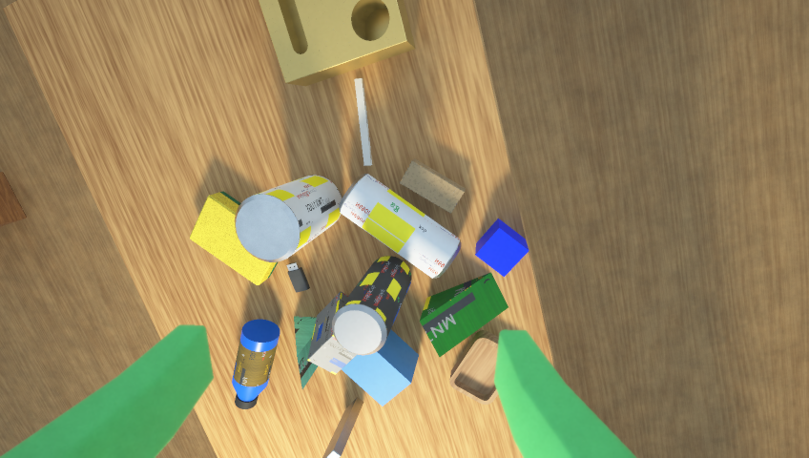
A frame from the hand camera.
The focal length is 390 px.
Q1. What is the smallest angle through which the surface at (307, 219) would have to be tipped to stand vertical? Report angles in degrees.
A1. 0 deg

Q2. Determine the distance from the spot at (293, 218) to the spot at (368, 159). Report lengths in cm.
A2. 13 centimeters

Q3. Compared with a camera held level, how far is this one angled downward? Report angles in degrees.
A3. 70 deg

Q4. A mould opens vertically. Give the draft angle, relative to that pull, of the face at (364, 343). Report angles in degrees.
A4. 90 deg

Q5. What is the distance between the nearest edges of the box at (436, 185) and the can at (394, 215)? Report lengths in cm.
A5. 1 centimeter

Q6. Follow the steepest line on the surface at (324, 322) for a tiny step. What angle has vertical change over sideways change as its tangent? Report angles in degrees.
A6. 71 deg

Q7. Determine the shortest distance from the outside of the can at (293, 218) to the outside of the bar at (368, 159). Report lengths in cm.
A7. 4 centimeters

